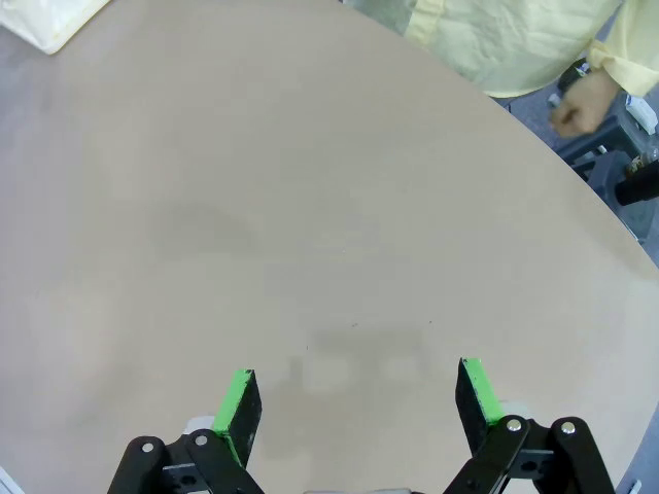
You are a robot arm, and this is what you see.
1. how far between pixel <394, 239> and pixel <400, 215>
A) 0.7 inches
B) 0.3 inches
A)
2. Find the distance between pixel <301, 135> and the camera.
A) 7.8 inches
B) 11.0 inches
B)
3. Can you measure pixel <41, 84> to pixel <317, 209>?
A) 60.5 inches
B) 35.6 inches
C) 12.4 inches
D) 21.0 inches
C)
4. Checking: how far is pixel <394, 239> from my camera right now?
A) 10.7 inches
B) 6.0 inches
A)
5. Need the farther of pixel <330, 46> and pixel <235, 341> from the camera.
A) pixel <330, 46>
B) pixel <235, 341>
A)
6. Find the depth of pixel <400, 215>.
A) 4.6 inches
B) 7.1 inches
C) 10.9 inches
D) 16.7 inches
C)
